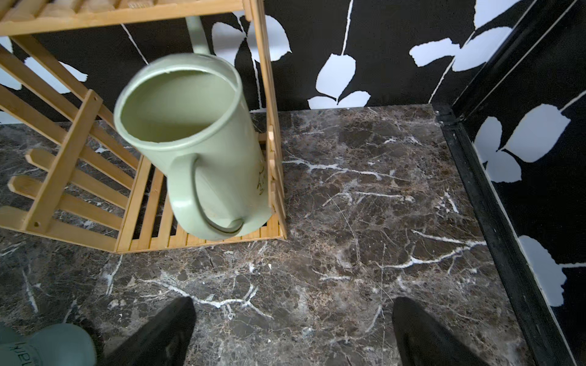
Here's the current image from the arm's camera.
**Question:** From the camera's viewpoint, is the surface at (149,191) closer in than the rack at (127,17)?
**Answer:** No.

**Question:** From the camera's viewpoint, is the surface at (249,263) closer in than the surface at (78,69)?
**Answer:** Yes.

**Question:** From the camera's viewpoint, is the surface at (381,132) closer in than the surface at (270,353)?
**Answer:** No.

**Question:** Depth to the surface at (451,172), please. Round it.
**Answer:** Roughly 16 inches.

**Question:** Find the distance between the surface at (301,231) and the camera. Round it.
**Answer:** Roughly 14 inches.

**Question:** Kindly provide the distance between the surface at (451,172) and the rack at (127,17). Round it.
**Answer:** Roughly 20 inches.

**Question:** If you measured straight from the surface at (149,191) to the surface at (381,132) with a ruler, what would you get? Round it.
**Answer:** Roughly 19 inches.

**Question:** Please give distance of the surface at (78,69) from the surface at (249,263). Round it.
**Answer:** Roughly 19 inches.

